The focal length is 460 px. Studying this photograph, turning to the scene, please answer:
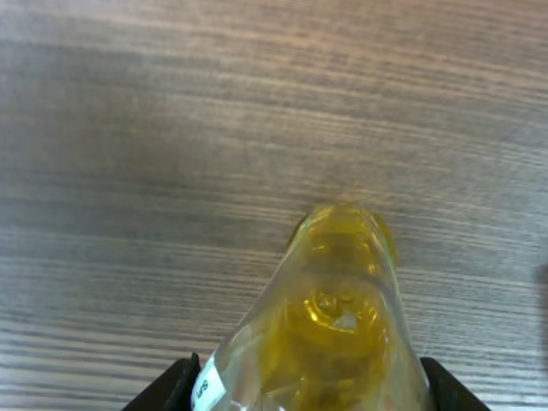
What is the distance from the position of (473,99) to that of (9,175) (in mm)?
205

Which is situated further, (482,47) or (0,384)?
(0,384)

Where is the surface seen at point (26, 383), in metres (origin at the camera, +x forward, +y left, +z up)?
(0.221, 0.116, -0.084)

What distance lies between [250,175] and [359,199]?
0.164 feet

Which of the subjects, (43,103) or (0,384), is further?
(0,384)

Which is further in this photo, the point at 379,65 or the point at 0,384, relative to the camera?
the point at 0,384

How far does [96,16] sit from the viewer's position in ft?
0.63

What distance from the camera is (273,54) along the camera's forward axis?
0.640ft

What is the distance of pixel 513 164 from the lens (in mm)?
204

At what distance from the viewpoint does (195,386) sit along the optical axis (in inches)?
3.28

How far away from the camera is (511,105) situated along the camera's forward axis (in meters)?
0.20

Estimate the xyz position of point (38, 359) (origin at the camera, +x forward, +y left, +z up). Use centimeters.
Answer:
(21.9, 10.9, -7.2)

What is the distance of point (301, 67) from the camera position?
196 mm

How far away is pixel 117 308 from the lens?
21.5cm

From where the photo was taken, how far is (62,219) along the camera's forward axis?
0.680 ft

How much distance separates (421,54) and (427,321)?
12.4 cm

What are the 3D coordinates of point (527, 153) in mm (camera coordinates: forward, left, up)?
(203, -117, 24)

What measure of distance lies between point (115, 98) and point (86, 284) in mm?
84

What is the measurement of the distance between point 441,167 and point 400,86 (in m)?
0.04

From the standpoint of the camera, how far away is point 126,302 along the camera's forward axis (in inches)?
8.43

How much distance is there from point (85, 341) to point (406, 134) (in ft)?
0.57
